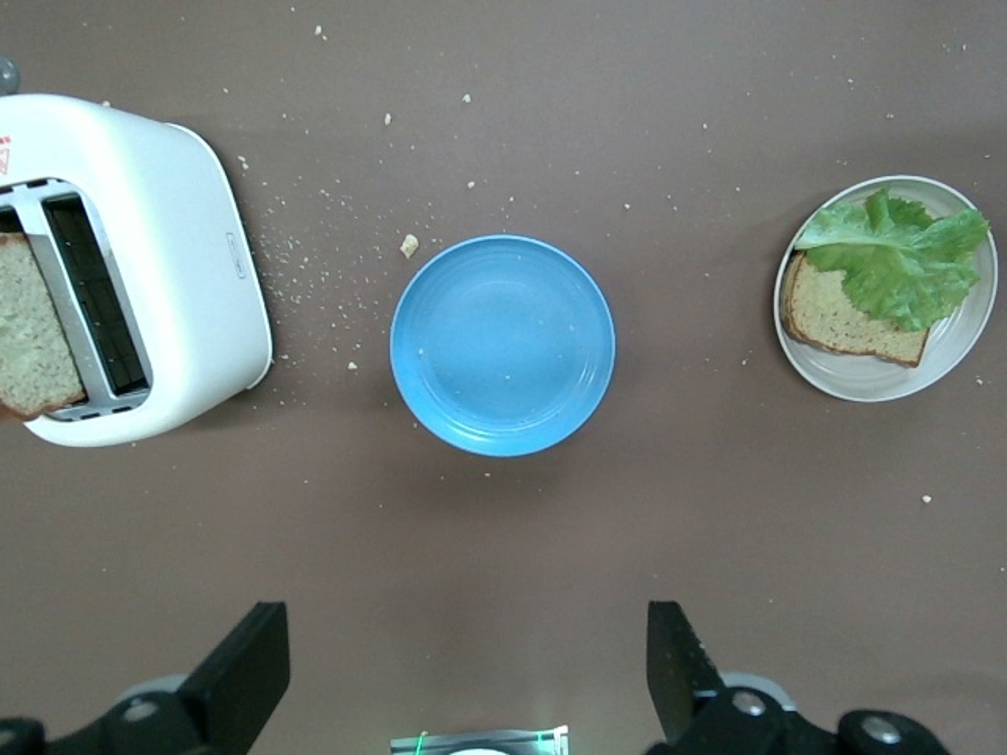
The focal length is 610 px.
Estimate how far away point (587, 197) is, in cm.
52.9
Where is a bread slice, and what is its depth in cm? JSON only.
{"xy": [40, 381], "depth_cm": 37.0}
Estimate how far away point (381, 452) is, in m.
0.581
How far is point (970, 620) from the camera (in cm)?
63.5
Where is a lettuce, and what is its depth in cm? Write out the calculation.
Position in the image: (907, 263)
Opposite edges: (873, 317), (901, 199)
Size in the image = √((901 − 873)² + (317 − 199)²) = 121 px
True size ≈ 10.4 cm
Distance = focal length × true size / size in the image = 610 × 10.4 / 121 = 52.4 cm
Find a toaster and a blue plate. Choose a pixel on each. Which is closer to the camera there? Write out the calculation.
Toaster: at (120, 200), depth ≈ 37.2 cm
Blue plate: at (501, 326), depth ≈ 54.9 cm
Comparison: 37.2 < 54.9
Closer to the camera: toaster
